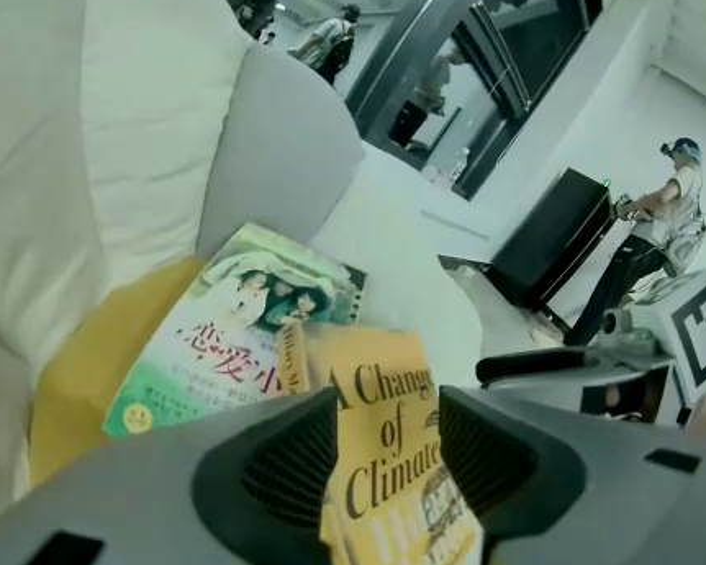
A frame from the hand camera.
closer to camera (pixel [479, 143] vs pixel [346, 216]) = pixel [346, 216]
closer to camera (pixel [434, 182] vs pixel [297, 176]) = pixel [297, 176]
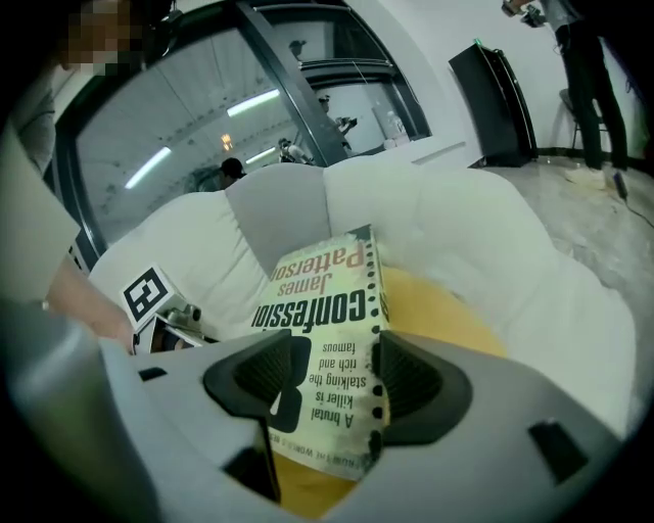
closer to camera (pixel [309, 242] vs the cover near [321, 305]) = the cover near [321, 305]
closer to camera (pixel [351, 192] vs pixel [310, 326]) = pixel [310, 326]
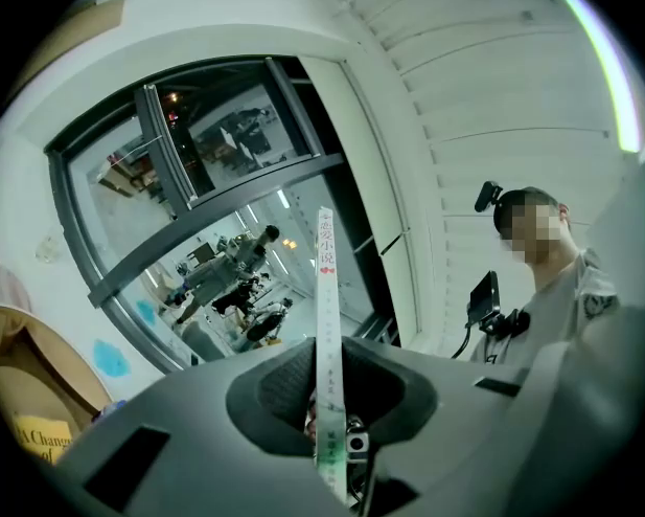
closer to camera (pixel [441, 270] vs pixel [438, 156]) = pixel [438, 156]
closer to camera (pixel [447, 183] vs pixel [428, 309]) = pixel [447, 183]
